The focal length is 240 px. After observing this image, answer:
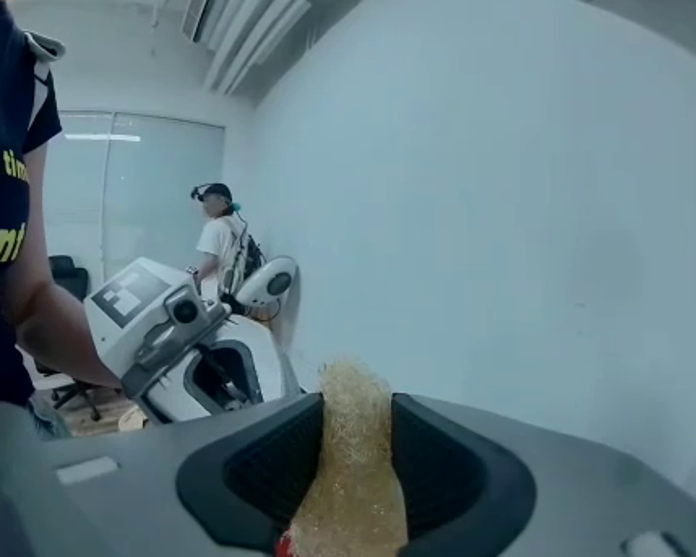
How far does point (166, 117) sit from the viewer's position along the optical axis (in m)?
1.739

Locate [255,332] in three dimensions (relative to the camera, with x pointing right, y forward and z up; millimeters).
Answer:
(-69, 176, -40)

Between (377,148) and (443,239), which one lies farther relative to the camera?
(377,148)

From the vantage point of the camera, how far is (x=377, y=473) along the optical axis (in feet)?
0.311

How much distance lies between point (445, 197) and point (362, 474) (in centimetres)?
87.8

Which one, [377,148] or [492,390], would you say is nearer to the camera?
[492,390]

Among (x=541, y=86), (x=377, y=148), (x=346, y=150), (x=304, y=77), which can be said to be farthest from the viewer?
(x=304, y=77)

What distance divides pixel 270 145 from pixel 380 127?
134.5 centimetres

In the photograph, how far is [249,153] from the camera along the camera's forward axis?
235.6 centimetres

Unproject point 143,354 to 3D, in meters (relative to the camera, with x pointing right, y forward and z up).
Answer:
(-0.151, 0.149, -0.056)

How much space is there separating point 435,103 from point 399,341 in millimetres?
983

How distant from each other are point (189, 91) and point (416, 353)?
291.3 cm

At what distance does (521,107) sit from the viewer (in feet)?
1.826

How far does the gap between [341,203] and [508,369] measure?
1.057m

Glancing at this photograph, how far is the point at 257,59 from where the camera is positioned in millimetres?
1611

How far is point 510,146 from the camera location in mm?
609

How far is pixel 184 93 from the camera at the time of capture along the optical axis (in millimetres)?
1776

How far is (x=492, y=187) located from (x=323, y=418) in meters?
0.820

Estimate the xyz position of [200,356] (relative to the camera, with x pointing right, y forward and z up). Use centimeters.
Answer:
(-10.7, 16.0, -5.6)

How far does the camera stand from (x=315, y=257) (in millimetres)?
1477

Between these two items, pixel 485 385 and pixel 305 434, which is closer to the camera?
pixel 305 434

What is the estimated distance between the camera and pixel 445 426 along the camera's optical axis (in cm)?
7.0

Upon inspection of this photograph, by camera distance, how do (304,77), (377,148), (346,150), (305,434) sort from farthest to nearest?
(304,77)
(346,150)
(377,148)
(305,434)
